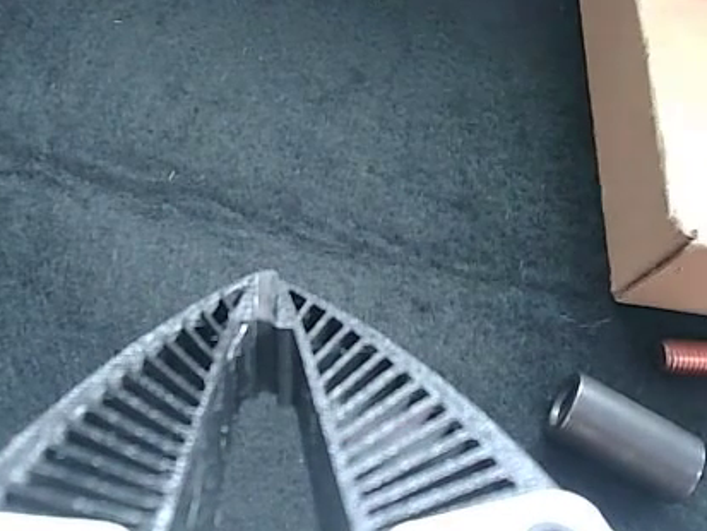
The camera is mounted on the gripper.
Quick one: depth of the sleeves at (627, 434) (m)? Roughly is fine. Format: JSON
Answer: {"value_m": 0.17}
